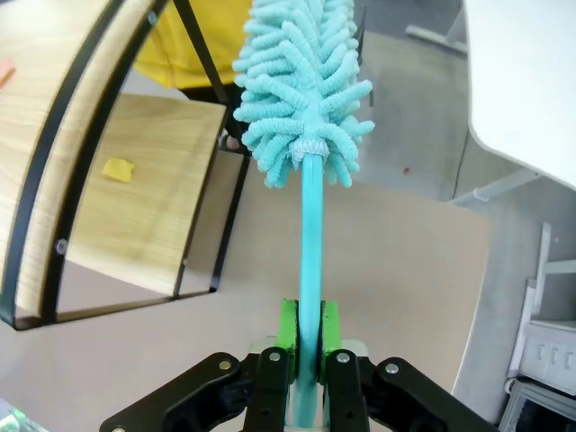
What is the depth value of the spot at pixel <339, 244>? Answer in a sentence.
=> Seen from the camera, the spot at pixel <339, 244> lies at a depth of 444mm.
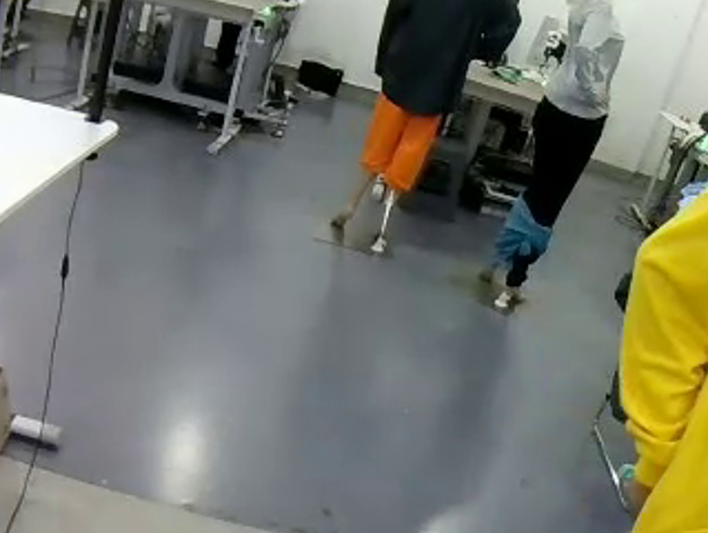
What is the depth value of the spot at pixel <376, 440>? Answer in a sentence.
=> Seen from the camera, the spot at pixel <376, 440> lies at a depth of 2652mm.
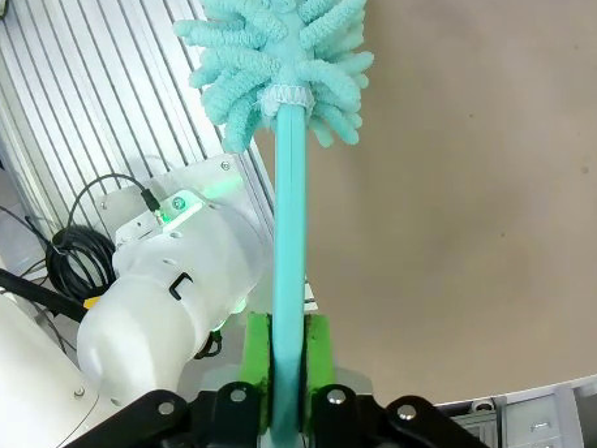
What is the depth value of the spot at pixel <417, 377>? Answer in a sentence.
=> Seen from the camera, the spot at pixel <417, 377> lies at a depth of 463mm.
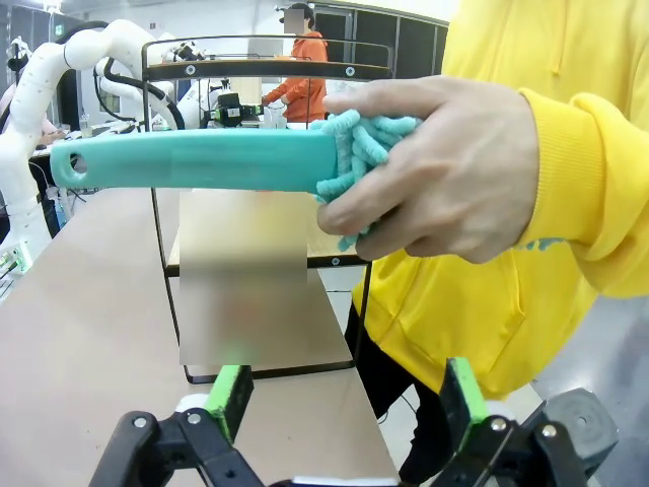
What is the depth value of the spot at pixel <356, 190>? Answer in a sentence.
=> Seen from the camera, the spot at pixel <356, 190> lies at a depth of 166mm.
